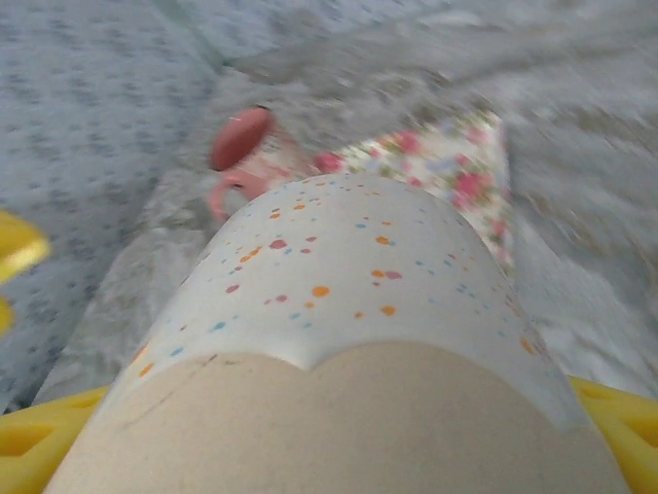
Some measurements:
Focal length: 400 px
- the spot at column 641, row 77 camera range: 35.9 centimetres
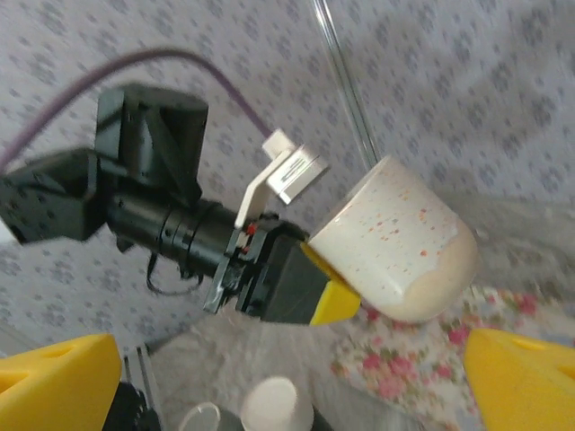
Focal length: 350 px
- the spot at column 539, row 263 camera range: 50.8 centimetres
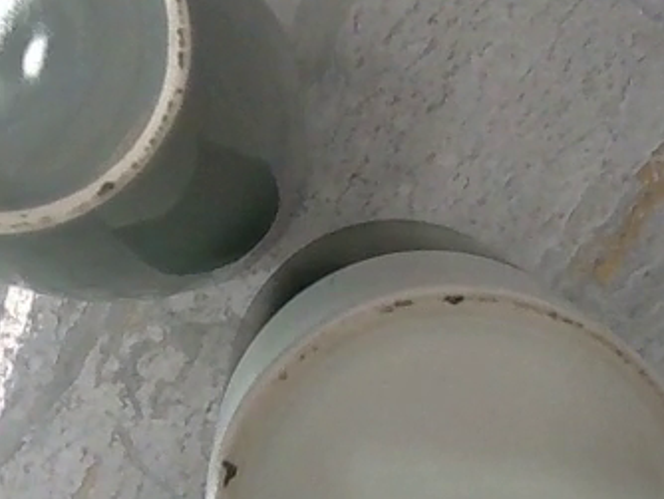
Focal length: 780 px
- the spot at column 213, row 118 camera range: 11.3 centimetres
